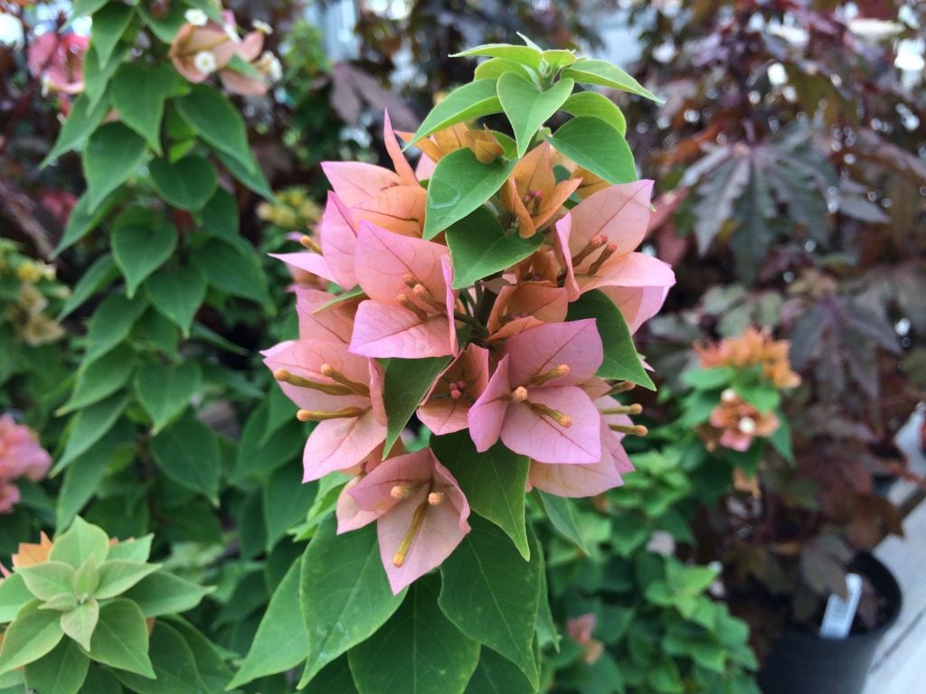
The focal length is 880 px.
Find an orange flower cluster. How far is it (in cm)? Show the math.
Pixel: (752, 355)
Edges: (695, 343), (800, 377)
Size in pixels = √((800 − 695)² + (377 − 343)²) = 110 px
Actual size ≈ 6.9 cm
Distance from the camera = focal length × actual size / size in pixels = 880 × 6.9 / 110 = 55.2 cm
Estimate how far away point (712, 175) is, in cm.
67.3
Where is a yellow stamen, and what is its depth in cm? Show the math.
Pixel: (309, 383)
Edges: (273, 374), (350, 393)
Size in pixels = √((350 − 273)² + (393 − 374)²) = 79 px
Actual size ≈ 2.3 cm
Distance from the camera = focal length × actual size / size in pixels = 880 × 2.3 / 79 = 25.6 cm
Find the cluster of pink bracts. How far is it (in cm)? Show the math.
Pixel: (483, 375)
Edges: (305, 453), (646, 230)
Size in pixels = √((646 − 305)² + (453 − 230)²) = 407 px
Actual size ≈ 12.0 cm
Distance from the camera = focal length × actual size / size in pixels = 880 × 12.0 / 407 = 25.9 cm
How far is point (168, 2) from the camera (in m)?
0.468
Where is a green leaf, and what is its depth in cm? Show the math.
Pixel: (342, 594)
Edges: (305, 685), (354, 531)
Size in pixels = √((354 − 305)² + (685 − 531)²) = 162 px
Actual size ≈ 5.0 cm
Distance from the camera = focal length × actual size / size in pixels = 880 × 5.0 / 162 = 27.2 cm
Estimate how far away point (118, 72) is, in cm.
46.4
